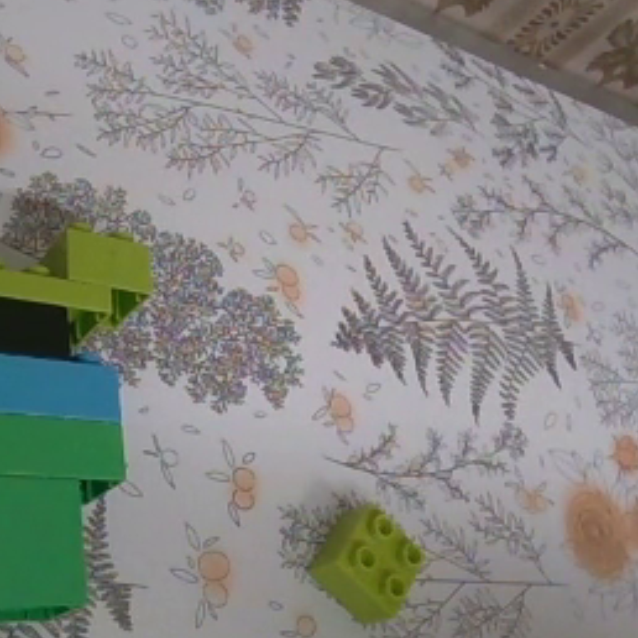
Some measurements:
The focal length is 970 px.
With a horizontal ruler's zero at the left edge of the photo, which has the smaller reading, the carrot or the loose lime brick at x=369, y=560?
the carrot
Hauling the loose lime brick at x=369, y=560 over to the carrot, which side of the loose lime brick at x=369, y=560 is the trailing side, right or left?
right
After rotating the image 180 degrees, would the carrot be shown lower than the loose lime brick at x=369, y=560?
yes
